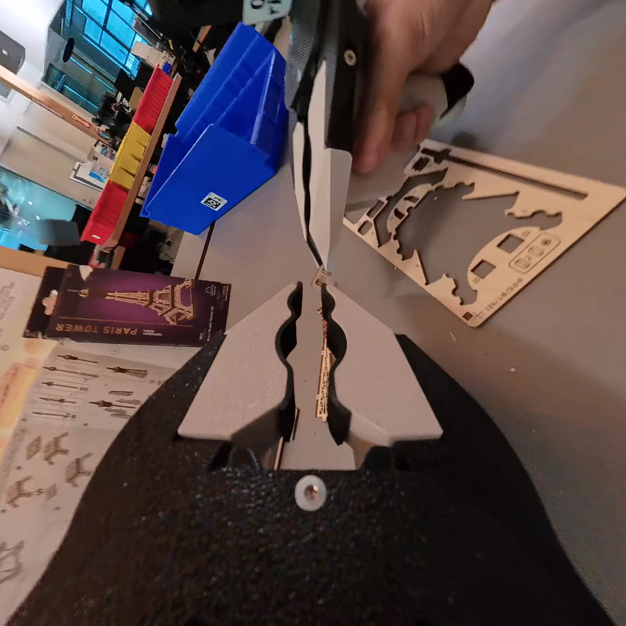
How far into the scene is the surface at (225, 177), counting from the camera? 39.2 centimetres from the camera.
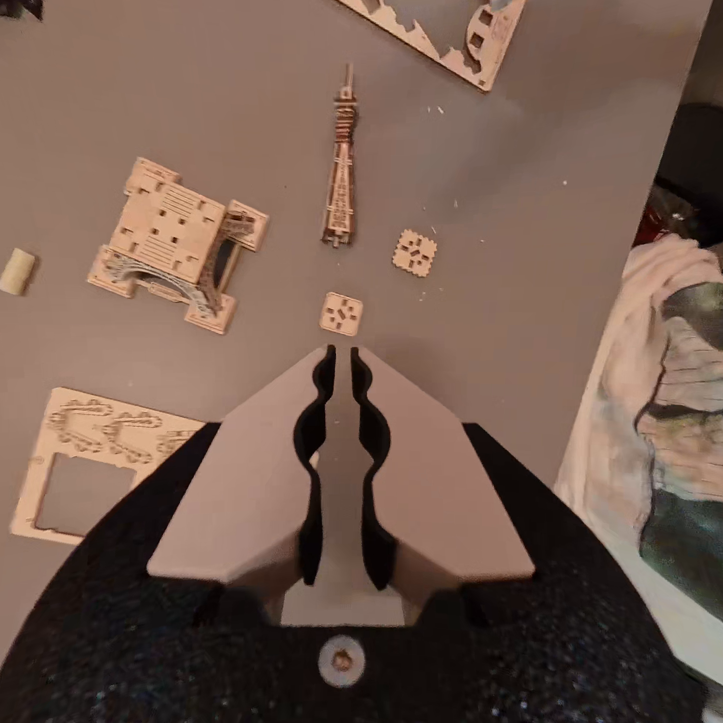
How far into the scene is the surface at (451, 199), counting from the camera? 29.9 centimetres from the camera.
